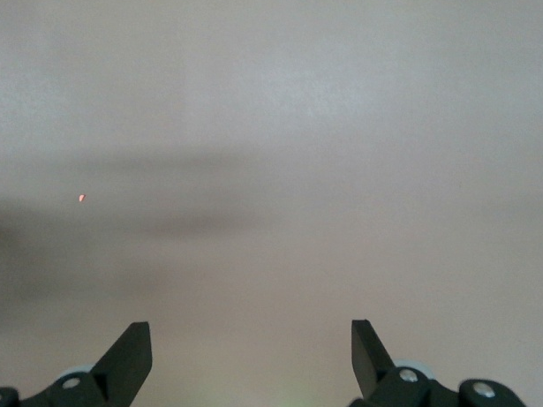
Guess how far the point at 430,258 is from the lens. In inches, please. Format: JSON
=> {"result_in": 24.5}
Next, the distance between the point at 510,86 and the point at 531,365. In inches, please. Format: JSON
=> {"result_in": 22.0}
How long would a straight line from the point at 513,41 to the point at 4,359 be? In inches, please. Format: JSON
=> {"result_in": 41.2}
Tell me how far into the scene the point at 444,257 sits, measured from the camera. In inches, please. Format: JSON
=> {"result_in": 24.6}
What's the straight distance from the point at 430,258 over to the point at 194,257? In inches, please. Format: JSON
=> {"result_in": 16.8}
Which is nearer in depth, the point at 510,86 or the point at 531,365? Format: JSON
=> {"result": "point at 510,86"}
